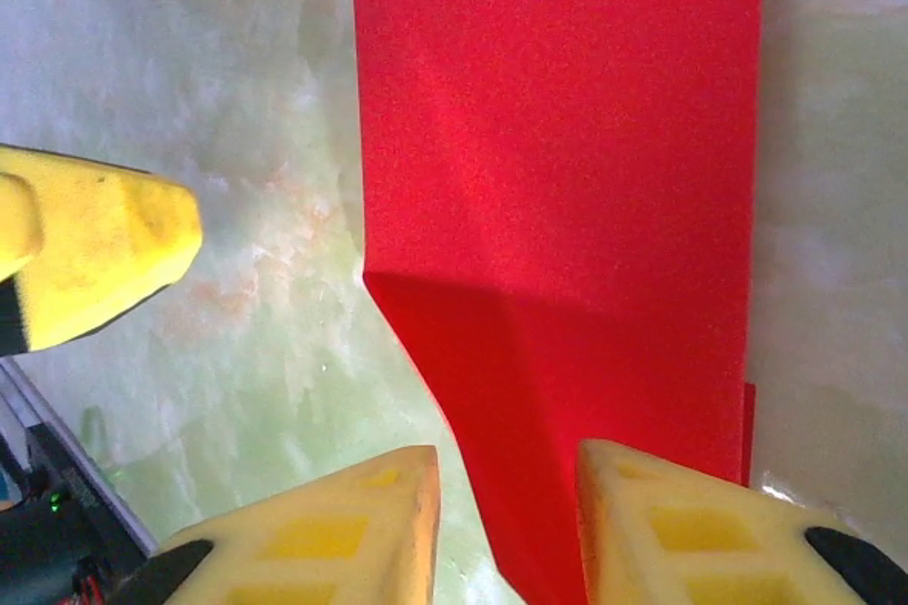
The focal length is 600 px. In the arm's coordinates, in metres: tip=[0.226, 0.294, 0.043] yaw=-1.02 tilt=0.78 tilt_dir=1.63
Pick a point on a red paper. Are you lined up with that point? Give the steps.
Red paper: at (558, 20)
Going straight down, the gripper lands at: (605, 414)
Offset right in the image ≈ -0.008 m
Offset up in the image ≈ 0.074 m
Image right, in the arm's axes = (cos(yaw), sin(yaw)) = (cos(-1.02), sin(-1.02)) = (0.523, -0.852)
Image up, in the arm's axes = (-sin(yaw), cos(yaw)) = (0.852, 0.523)
Move = offset right × image right + offset up × image up = -0.008 × (0.523, -0.852) + 0.074 × (0.852, 0.523) = (0.059, 0.046) m
New position = tip + move = (0.226, 0.294) + (0.059, 0.046) = (0.285, 0.340) m
Length of the move = √(0.059² + 0.046²) = 0.075 m
Lined up (within 0.02 m)? 0.075 ≥ 0.02, so no
